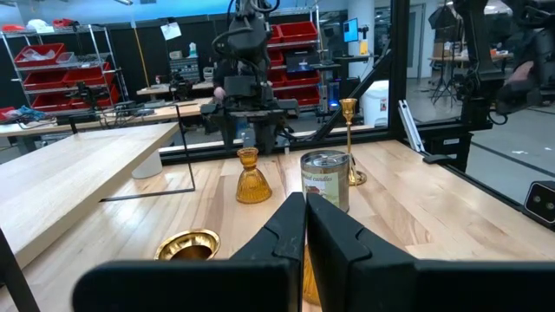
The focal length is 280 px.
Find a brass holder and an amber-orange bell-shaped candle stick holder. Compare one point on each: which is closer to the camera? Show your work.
Brass holder: at (357, 176), depth ≈ 56.8 cm
Amber-orange bell-shaped candle stick holder: at (253, 187), depth ≈ 51.1 cm
Compare the depths: 51.1 < 56.8
Closer to the camera: amber-orange bell-shaped candle stick holder
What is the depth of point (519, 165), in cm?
230.7
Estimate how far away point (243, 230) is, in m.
0.436
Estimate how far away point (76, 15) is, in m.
4.051
